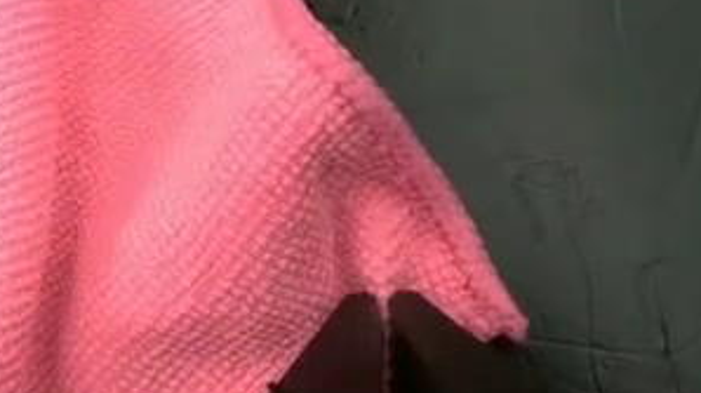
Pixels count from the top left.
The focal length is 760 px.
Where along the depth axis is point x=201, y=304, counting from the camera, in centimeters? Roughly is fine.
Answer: Maybe 11 cm.
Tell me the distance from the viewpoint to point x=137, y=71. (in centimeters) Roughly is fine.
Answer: Point x=137, y=71 sits about 12 cm away.
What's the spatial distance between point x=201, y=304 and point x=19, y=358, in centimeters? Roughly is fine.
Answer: Just about 3 cm.
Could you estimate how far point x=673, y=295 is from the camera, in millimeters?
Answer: Maybe 99 mm.
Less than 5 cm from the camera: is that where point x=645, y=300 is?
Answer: No
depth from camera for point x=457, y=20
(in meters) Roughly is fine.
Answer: Its depth is about 0.11 m.
